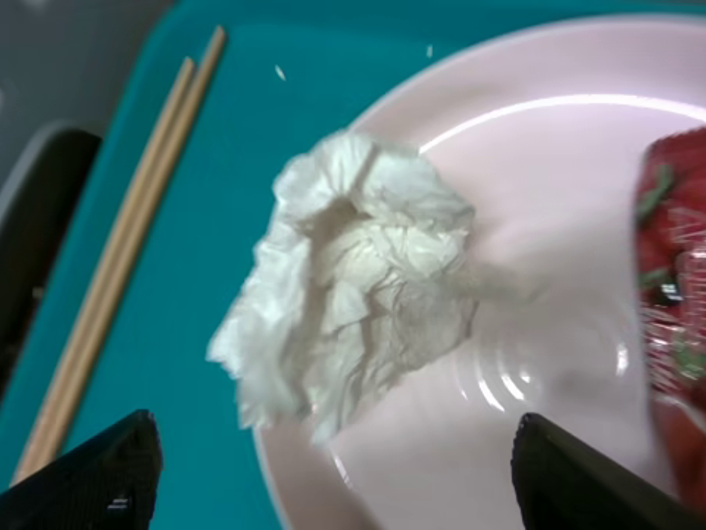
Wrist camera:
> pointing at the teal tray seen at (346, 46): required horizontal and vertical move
Right by 0.4 centimetres, up by 7.1 centimetres.
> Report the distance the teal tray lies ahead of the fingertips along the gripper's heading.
13.7 centimetres.
